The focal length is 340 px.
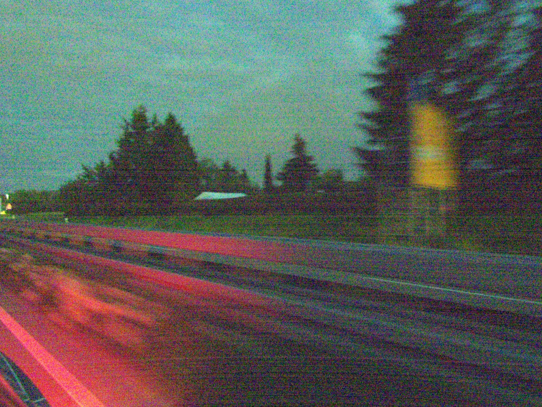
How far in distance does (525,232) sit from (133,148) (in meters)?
48.4

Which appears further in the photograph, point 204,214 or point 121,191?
point 121,191

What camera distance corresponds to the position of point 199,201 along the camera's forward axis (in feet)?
127

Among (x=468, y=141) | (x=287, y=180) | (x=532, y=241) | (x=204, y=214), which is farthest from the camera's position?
(x=287, y=180)

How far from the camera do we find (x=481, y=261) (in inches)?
465

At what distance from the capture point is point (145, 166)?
125 feet

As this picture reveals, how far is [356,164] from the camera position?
968 inches

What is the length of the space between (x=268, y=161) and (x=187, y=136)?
10.7 metres

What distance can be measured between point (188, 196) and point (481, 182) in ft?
96.0

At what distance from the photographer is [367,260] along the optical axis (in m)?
11.5

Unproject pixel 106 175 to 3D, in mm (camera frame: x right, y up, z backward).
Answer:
(-23258, 3811, -48432)

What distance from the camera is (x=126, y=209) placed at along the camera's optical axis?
46250 mm

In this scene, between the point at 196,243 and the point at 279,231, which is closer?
the point at 196,243

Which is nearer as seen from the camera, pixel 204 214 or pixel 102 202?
pixel 204 214

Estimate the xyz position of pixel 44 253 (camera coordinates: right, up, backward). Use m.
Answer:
(-4.75, -1.01, -7.24)

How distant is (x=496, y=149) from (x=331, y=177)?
47.8 feet

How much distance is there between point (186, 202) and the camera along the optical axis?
38.7 meters

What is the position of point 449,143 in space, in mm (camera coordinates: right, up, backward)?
(8096, 2625, -15163)

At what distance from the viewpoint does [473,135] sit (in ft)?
57.0

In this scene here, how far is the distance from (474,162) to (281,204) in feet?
47.4

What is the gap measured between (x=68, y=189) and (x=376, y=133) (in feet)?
187

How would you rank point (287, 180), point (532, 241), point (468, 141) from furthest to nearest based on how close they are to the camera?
point (287, 180)
point (468, 141)
point (532, 241)

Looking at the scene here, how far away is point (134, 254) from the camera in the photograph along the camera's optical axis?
1251 centimetres
